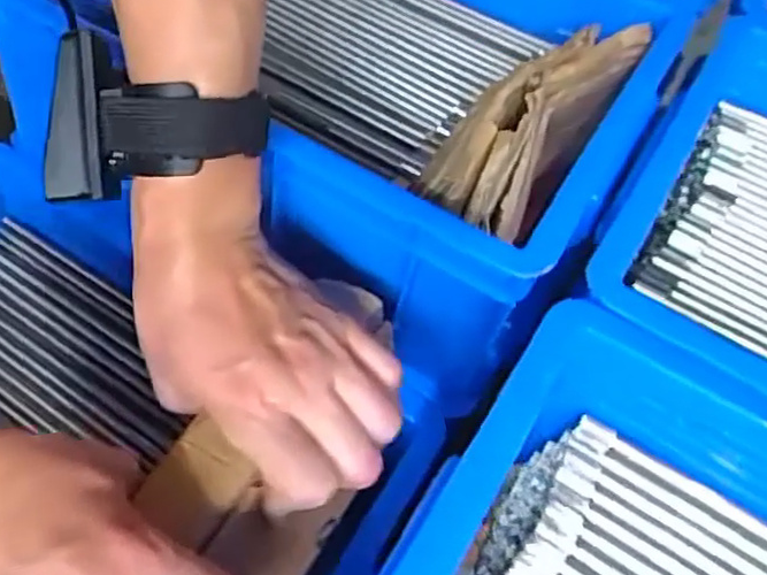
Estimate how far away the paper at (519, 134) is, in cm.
43.7
